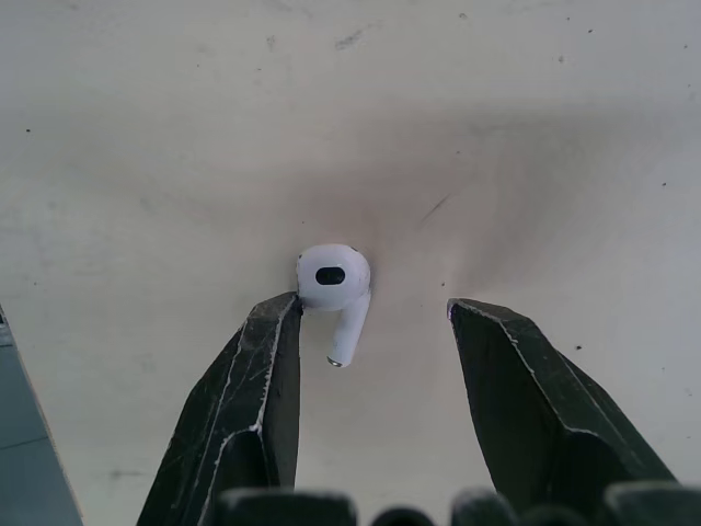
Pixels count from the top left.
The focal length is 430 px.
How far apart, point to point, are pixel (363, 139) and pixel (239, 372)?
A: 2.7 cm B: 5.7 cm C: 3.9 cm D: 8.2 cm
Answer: B: 5.7 cm
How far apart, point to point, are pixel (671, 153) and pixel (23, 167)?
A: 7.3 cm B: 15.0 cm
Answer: B: 15.0 cm
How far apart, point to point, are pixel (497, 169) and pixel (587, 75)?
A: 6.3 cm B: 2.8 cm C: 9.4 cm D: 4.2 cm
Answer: B: 2.8 cm
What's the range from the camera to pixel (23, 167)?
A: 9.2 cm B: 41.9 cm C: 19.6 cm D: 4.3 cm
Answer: A: 9.2 cm
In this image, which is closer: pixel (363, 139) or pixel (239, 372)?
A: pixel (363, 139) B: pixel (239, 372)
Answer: B: pixel (239, 372)
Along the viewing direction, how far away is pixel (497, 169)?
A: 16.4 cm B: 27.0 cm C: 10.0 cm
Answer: C: 10.0 cm
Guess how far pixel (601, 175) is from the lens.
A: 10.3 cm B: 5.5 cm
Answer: A: 10.3 cm
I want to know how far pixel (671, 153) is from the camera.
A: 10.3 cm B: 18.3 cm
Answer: A: 10.3 cm
